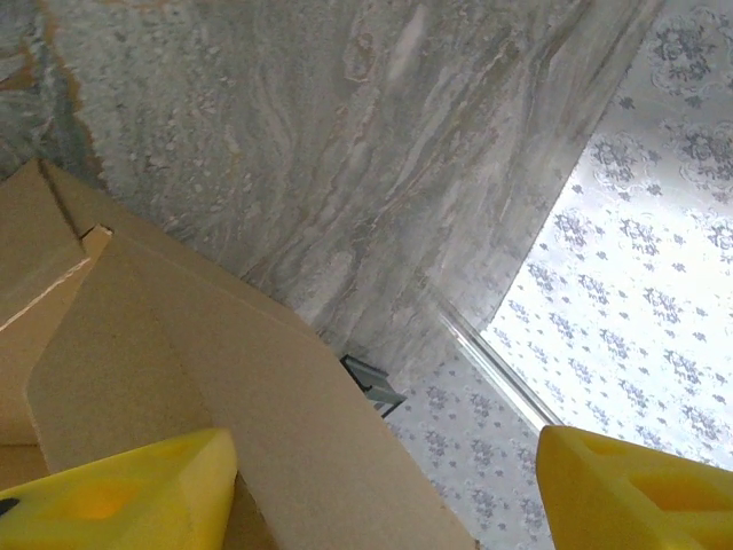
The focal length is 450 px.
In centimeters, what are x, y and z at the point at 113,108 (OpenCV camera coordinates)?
(-8.2, -5.3, 14.2)

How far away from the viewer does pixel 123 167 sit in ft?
0.52

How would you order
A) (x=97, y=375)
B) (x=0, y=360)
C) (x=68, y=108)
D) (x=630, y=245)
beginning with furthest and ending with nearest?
(x=630, y=245) > (x=0, y=360) > (x=68, y=108) > (x=97, y=375)

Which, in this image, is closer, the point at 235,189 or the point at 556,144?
the point at 235,189

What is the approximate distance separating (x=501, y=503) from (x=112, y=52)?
2.846ft

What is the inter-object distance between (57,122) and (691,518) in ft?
0.57

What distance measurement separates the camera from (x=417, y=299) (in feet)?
1.55

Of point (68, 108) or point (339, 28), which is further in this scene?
point (339, 28)

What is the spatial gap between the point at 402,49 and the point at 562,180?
351 mm

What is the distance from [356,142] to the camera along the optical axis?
0.751 feet

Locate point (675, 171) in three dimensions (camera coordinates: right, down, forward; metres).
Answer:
(0.272, -0.094, 0.399)

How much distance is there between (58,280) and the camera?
121 millimetres

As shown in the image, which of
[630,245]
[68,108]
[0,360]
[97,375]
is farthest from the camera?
[630,245]

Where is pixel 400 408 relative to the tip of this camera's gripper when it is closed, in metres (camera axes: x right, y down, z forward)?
(0.054, 0.225, 0.789)

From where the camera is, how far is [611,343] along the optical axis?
23.62 inches

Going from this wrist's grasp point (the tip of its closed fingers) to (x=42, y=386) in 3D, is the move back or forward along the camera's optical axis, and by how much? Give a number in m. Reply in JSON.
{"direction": "forward", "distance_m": 0.022}

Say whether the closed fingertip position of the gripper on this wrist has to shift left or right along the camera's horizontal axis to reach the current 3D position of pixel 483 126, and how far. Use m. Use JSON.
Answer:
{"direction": "right", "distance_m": 0.073}

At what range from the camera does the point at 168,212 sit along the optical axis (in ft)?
0.61

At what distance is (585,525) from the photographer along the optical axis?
6.5cm

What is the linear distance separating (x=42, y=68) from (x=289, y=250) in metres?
0.15

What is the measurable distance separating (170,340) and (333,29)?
0.13 m

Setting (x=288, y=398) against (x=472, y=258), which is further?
(x=472, y=258)

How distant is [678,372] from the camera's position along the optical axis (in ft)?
1.74

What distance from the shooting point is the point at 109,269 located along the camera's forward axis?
4.86 inches

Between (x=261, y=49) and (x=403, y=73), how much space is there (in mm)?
79

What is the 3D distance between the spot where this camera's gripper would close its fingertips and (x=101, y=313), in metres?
0.08

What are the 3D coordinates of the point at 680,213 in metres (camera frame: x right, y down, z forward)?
(0.289, -0.058, 0.417)
